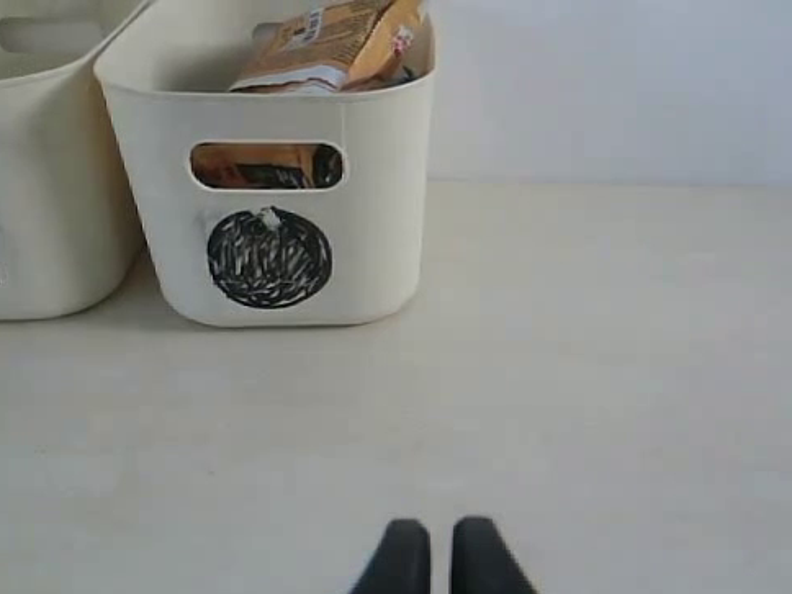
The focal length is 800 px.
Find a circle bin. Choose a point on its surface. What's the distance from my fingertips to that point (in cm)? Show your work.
Where the fingertips would meet: pixel (447, 574), depth ~ 12.0 cm
Circle bin: pixel (373, 197), depth ~ 43.1 cm
Forward = object depth - fingertip depth = 43.1 - 12.0 = 31.1 cm
Right of the fingertips ~ -4.1 cm
Down from the fingertips ~ -11.9 cm
Total distance = sqrt(forward**2 + right**2 + down**2) = sqrt(31.1**2 + (-4.1)**2 + (-11.9)**2) = 33.6 cm
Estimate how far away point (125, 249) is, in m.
0.51
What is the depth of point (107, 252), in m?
0.49
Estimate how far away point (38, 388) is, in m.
0.43
